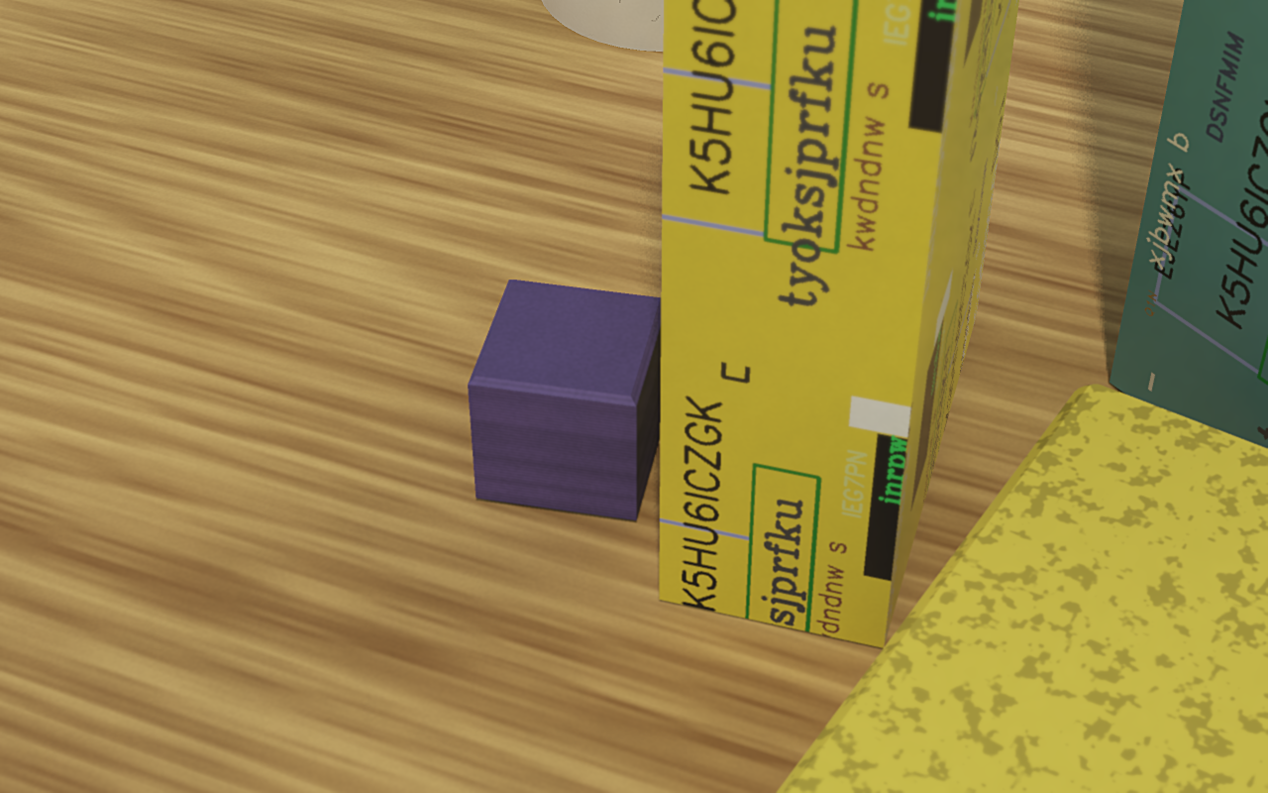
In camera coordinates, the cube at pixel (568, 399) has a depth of 333 mm.
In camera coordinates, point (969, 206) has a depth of 325 mm.
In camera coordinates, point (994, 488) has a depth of 355 mm.
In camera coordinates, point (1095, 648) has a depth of 280 mm.
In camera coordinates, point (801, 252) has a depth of 282 mm.
